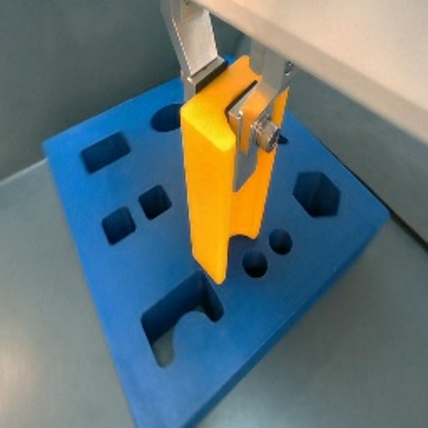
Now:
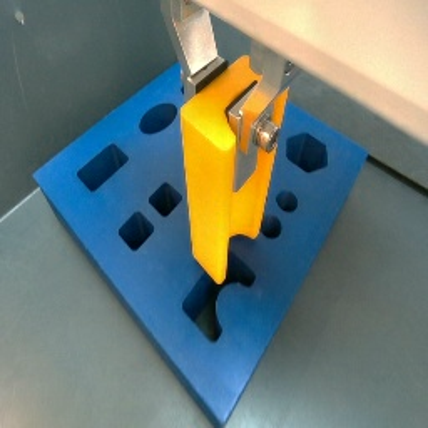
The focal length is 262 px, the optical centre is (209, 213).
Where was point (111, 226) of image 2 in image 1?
[97, 214]
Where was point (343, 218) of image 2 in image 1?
[350, 276]
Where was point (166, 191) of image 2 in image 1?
[160, 193]
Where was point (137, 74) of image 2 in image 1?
[167, 68]
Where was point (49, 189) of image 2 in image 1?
[53, 161]
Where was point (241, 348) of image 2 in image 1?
[189, 385]
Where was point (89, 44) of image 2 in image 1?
[121, 29]
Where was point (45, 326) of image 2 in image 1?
[27, 289]
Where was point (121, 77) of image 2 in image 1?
[149, 68]
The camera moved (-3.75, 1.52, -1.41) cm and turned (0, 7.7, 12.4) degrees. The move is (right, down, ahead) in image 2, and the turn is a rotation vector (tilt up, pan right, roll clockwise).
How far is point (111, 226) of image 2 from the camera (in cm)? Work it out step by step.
Match in image 1: (97, 214)
Lens distortion: small
Corrected for the turn = (97, 214) rotated by (0, -7.7, -12.4) degrees = (56, 244)
Disparity in x = 56 - 111 = -55 px
Pixels from centre = 56 - 209 = -153 px
Depth = (focal length * move right - pixels from centre * move ahead) / disparity = (262 * (-3.75) - (-153) * (-1.41)) / (-55) = (-982.5 - 215.73) / (-55) = -1198.23 / (-55) = 21.8 cm
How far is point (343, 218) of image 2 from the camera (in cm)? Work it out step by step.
Match in image 1: (350, 276)
Lens distortion: small, but non-square pixels can throw off triangulation
Estimated depth: about 28.1 cm
